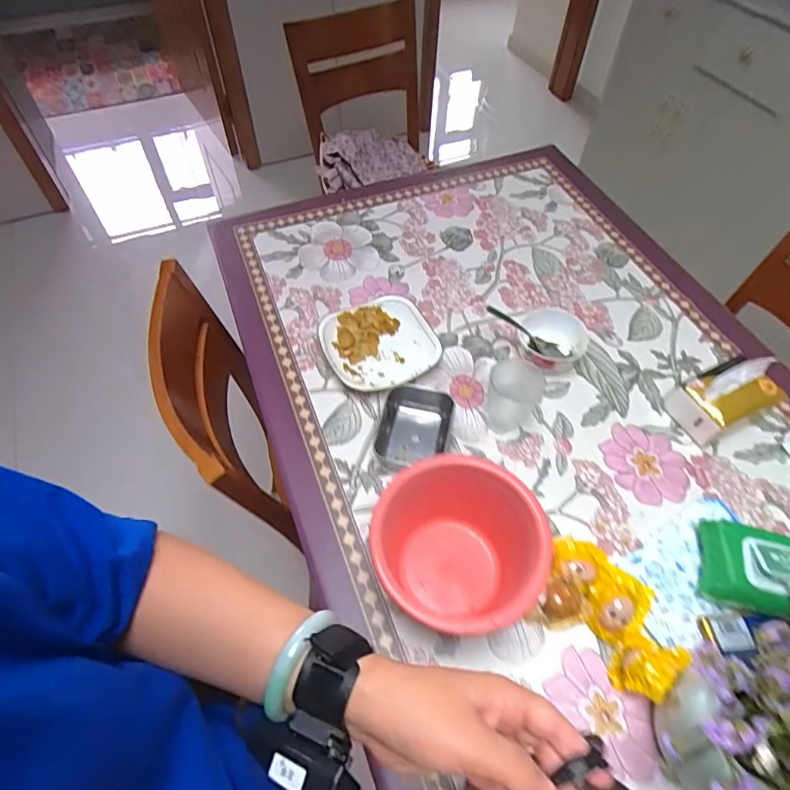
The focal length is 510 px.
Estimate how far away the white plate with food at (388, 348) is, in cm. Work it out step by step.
Edge pixels: (330, 367), (430, 327)
True size ≈ 18.1 cm
Size in pixels = √((430 − 330)² + (367 − 327)²) = 108 px
Distance from the camera = focal length × true size ÷ size in pixels = 510 × 18.1 ÷ 108 = 85.5 cm
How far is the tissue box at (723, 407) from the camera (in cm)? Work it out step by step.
Edge pixels: (675, 422), (776, 362)
True size ≈ 17.7 cm
Size in pixels = √((776 − 675)² + (422 − 362)²) = 117 px
Distance from the camera = focal length × true size ÷ size in pixels = 510 × 17.7 ÷ 117 = 77.2 cm
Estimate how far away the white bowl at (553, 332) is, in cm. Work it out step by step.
Edge pixels: (519, 338), (589, 338)
True size ≈ 11.8 cm
Size in pixels = 589 − 519 = 70 px
Distance from the camera = focal length × true size ÷ size in pixels = 510 × 11.8 ÷ 70 = 86.0 cm
